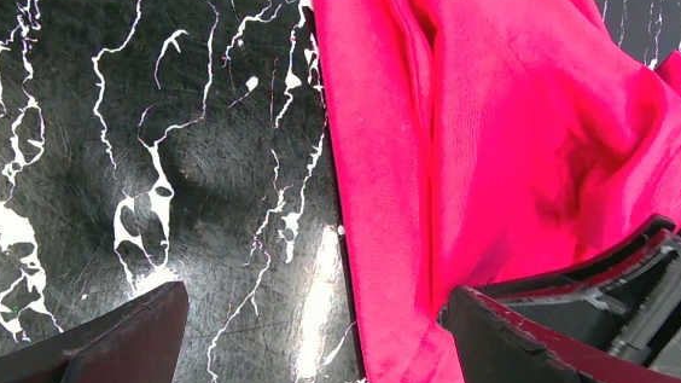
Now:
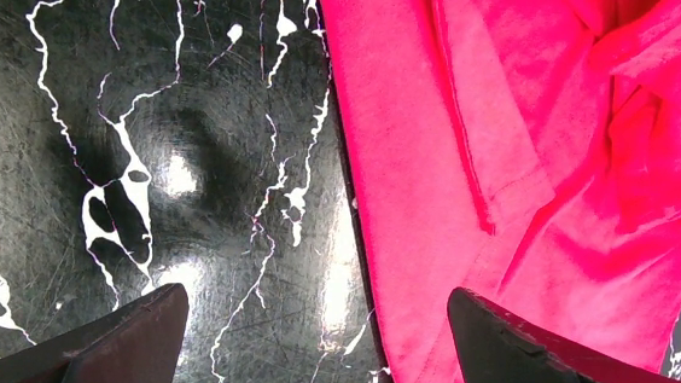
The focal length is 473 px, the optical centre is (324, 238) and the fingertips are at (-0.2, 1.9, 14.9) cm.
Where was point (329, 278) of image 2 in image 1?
[314, 293]
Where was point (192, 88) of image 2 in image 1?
[214, 124]
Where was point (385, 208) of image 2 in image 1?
[369, 243]
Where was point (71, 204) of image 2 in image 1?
[106, 210]
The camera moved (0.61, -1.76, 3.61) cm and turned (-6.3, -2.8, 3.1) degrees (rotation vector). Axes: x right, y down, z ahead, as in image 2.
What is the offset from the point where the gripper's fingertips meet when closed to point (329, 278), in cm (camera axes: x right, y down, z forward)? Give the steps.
Match in image 1: (314, 293)
Lens distortion: small
With the camera's turn undone = (314, 293) rotated by (6.3, 2.8, -3.1) degrees = (339, 241)
Shift in y = 241 - 278 = -37 px
Pixels from centre = 241 - 238 = 3 px
Depth = (focal length · move down - pixels from centre · move ahead) / shift = (473 · (-1.76) - 3 · 3.61) / (-37) = (-832.48 - 10.83) / (-37) = -843.31 / (-37) = 22.8 cm
Right of the camera = (x - centre x) · depth / focal length = (329 - 324) · 22.8 / 473 = 0.2 cm
Down from the camera = (y - centre y) · depth / focal length = (278 - 238) · 22.8 / 473 = 1.9 cm
From the fingertips = (right, down, depth) - fingertips = (0.2, 1.9, 22.8) - (-0.2, 1.9, 14.9) = (0.4, 0.0, 7.9) cm
Between the fingers? no
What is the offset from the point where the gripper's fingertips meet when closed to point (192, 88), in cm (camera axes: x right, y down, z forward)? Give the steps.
Match in image 1: (214, 124)
Lens distortion: small
With the camera's turn undone = (214, 124) rotated by (6.3, 2.8, -3.1) degrees = (227, 75)
Shift in x = 227 - 192 = 35 px
Pixels from centre = 227 - 324 = -97 px
Depth = (focal length · move right - pixels from centre · move ahead) / shift = (473 · 0.61 - (-97) · 3.61) / 35 = (288.53 - (-350.17)) / 35 = 638.7 / 35 = 18.2 cm
Right of the camera = (x - centre x) · depth / focal length = (192 - 324) · 18.2 / 473 = -5.1 cm
Down from the camera = (y - centre y) · depth / focal length = (88 - 238) · 18.2 / 473 = -5.8 cm
From the fingertips = (right, down, depth) - fingertips = (-5.1, -5.8, 18.2) - (-0.2, 1.9, 14.9) = (-4.9, -7.7, 3.3) cm
Between the fingers? no
